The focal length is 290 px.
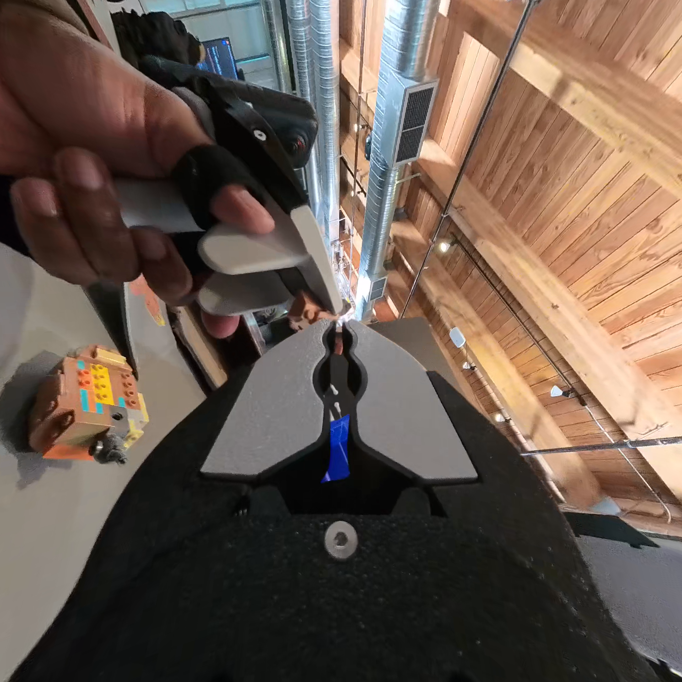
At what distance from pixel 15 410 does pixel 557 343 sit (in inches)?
121.42

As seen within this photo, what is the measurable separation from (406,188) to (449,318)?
6.801ft

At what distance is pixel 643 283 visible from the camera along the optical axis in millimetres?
2049

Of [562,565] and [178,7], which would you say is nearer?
[562,565]

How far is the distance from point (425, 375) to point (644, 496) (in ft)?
13.282

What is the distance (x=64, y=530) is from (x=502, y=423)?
16.184ft

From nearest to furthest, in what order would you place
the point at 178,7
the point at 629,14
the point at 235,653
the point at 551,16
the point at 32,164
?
the point at 235,653 < the point at 32,164 < the point at 629,14 < the point at 551,16 < the point at 178,7

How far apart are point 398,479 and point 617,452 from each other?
3.891m

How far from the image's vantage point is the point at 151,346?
11.89 inches

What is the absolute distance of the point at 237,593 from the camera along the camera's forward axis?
4.3 cm

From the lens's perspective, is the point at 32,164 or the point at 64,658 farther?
the point at 32,164

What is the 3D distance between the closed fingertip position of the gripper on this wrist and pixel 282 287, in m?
0.053

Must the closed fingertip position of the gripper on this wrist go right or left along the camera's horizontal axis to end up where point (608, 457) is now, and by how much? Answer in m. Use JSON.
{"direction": "right", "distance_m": 2.674}

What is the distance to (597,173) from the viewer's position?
2046 millimetres

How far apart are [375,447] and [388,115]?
334.6 centimetres

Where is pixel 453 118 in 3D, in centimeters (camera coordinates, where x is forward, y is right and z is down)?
(303.9, 119.8, -236.0)

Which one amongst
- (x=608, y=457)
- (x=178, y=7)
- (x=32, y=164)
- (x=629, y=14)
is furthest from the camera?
(x=178, y=7)

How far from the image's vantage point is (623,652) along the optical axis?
42 millimetres

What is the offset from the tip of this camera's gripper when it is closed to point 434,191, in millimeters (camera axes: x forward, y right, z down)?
(3056, 1047, -1658)

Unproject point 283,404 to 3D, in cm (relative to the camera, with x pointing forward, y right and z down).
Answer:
(8.1, -1.6, 1.8)

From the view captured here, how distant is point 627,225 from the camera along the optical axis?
2005mm

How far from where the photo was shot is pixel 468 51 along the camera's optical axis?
2604mm

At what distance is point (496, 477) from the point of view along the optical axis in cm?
6.5

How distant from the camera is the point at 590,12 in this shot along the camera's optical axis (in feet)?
5.843

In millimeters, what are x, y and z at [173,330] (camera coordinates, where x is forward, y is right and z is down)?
(381, -223, -14)

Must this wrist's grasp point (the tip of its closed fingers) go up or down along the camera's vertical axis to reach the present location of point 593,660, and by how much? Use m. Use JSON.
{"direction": "down", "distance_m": 0.052}
